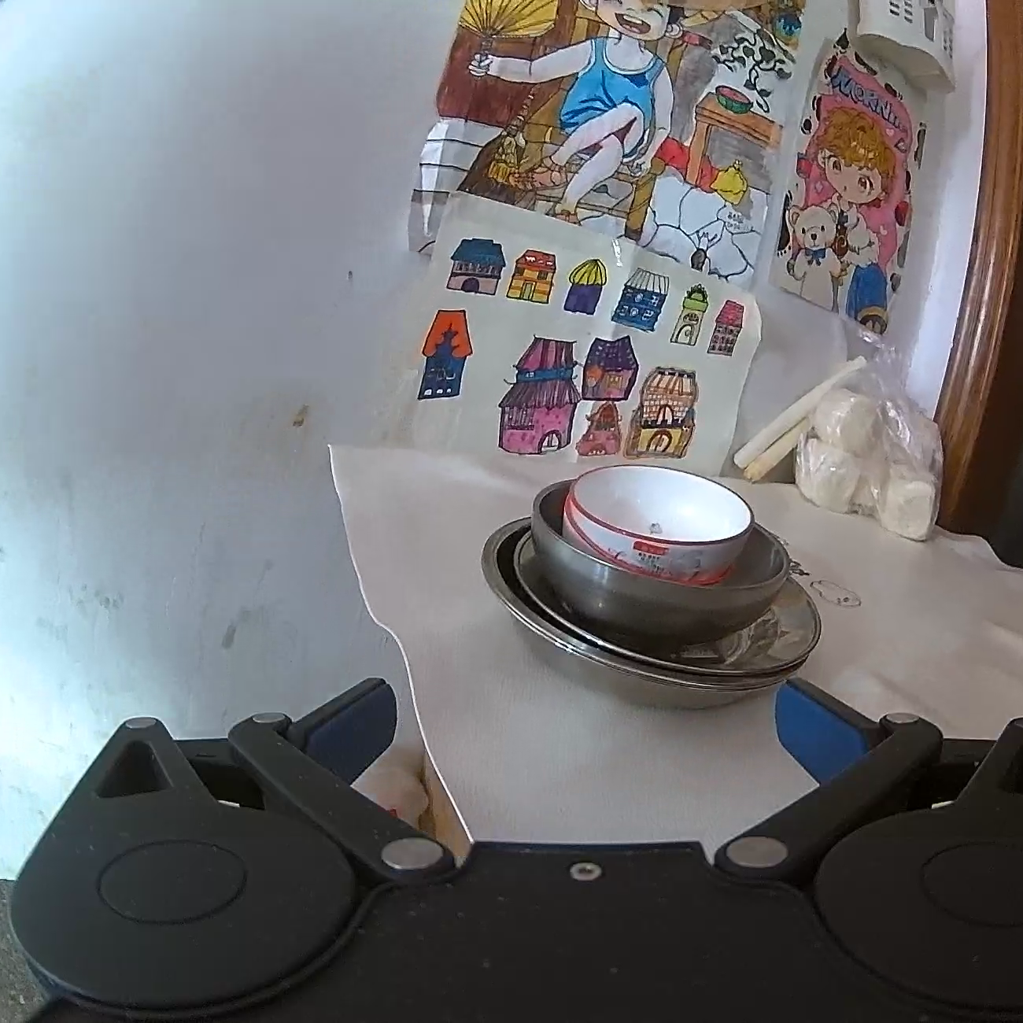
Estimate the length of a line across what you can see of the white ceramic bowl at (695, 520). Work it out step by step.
Actual size ≈ 8.1 cm
Edge pixels: (568, 495), (743, 544)
Apparent size = √((743 − 568)² + (544 − 495)²) = 182 px
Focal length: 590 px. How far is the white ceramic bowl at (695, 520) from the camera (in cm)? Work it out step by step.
Depth = focal length × actual size ÷ apparent size = 590 × 8.1 ÷ 182 = 26.3 cm
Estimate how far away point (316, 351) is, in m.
0.423
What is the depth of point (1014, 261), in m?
0.593
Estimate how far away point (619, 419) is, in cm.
58.1
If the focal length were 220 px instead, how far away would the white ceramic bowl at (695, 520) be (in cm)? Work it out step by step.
Depth = focal length × actual size ÷ apparent size = 220 × 8.1 ÷ 182 = 9.8 cm
